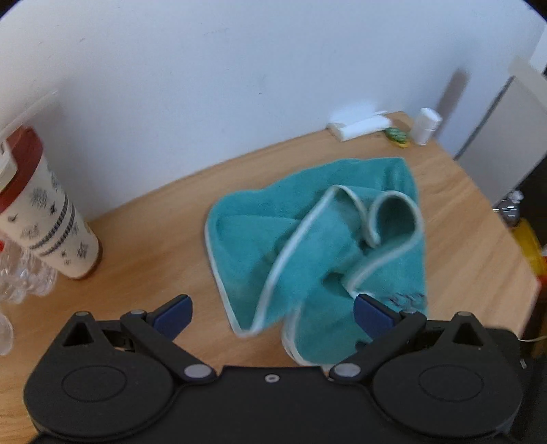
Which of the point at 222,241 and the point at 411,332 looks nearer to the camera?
the point at 411,332

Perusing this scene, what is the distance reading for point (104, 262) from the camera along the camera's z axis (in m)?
0.239

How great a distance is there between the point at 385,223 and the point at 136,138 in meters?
0.263

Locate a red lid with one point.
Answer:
[26, 155]

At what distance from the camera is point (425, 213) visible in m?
0.329

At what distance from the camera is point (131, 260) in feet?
0.804

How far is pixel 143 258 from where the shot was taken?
249 millimetres

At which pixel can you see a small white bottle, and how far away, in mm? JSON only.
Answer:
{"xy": [425, 125], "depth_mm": 374}

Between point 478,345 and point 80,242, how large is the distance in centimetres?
31.4

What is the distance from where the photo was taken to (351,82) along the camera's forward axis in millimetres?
326

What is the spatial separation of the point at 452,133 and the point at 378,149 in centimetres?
65.6

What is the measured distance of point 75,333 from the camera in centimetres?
6.6

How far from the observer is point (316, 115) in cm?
35.3

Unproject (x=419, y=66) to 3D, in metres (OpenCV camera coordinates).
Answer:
(0.278, -0.315, 0.359)

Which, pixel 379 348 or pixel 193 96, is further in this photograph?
pixel 193 96

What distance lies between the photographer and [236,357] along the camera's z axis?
21.0 centimetres

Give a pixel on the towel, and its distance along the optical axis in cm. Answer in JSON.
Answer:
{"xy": [307, 246], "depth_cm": 23.8}

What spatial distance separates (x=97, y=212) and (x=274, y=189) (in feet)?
0.743

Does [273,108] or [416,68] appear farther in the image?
[416,68]

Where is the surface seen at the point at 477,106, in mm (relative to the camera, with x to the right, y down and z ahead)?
(782, -477, 665)
